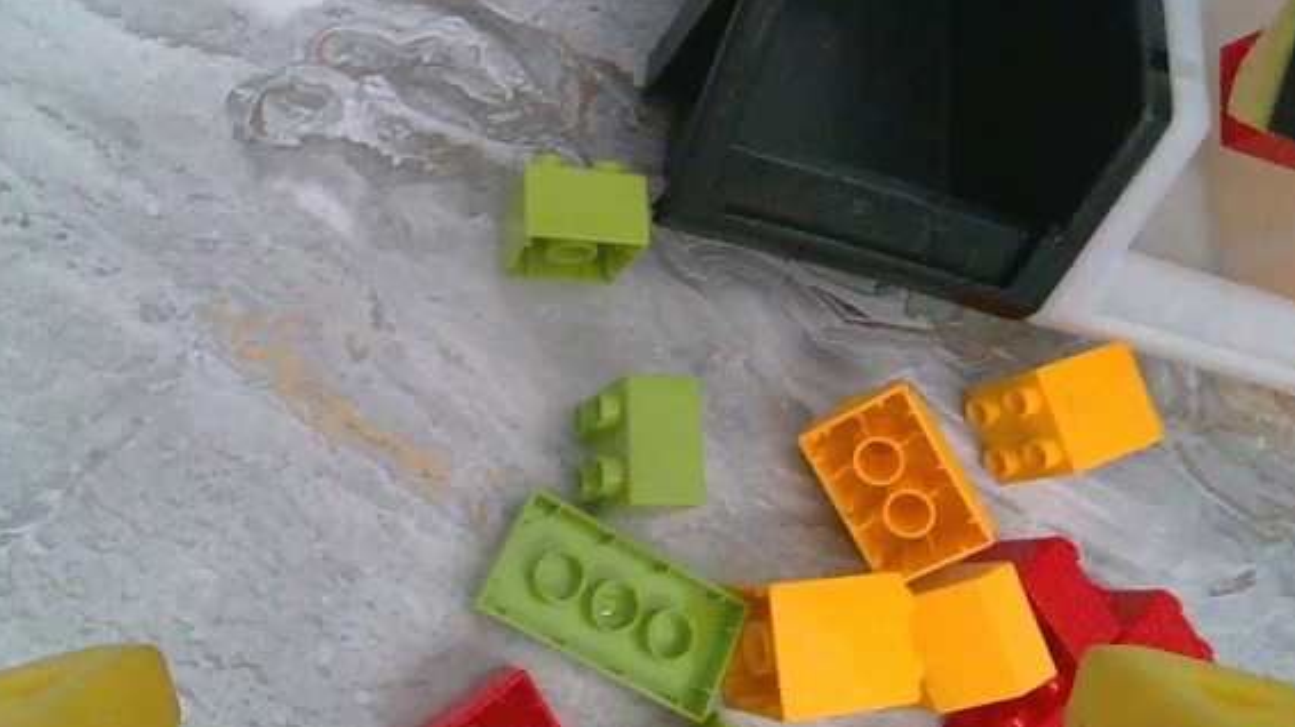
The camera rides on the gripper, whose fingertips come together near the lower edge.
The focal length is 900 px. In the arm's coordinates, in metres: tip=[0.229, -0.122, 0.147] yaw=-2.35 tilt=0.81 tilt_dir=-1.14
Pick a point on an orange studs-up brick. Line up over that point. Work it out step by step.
Orange studs-up brick: pixel (893, 476)
Spot straight below the gripper: (427, 662)
Error right in the image: about 0.116 m
Error up in the image: about 0.046 m
Image right, in the arm's axes = (cos(yaw), sin(yaw)) = (cos(-2.35), sin(-2.35)) = (-0.703, -0.711)
Image up, in the arm's axes = (-sin(yaw), cos(yaw)) = (0.711, -0.703)
Move = error right * image right + error up * image up = 0.116 * (-0.703, -0.711) + 0.046 * (0.711, -0.703) = (-0.049, -0.115) m
New position = tip + move = (0.229, -0.122) + (-0.049, -0.115) = (0.180, -0.237) m
Distance to move = sqrt((-0.049)^2 + (-0.115)^2) = 0.125 m
Lined up before moving (within 0.02 m)? 0.125 >= 0.02, so no
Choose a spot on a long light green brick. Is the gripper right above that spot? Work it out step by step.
Long light green brick: pixel (612, 604)
Spot straight below the gripper: (427, 662)
Error right in the image: about 0.044 m
Error up in the image: about 0.014 m
Image right, in the arm's axes = (cos(yaw), sin(yaw)) = (cos(-2.35), sin(-2.35)) = (-0.703, -0.711)
Image up, in the arm's axes = (-sin(yaw), cos(yaw)) = (0.711, -0.703)
Move = error right * image right + error up * image up = 0.044 * (-0.703, -0.711) + 0.014 * (0.711, -0.703) = (-0.021, -0.041) m
New position = tip + move = (0.229, -0.122) + (-0.021, -0.041) = (0.208, -0.163) m
Distance to move = sqrt((-0.021)^2 + (-0.041)^2) = 0.046 m
Lined up (within 0.02 m)? 0.046 >= 0.02, so no
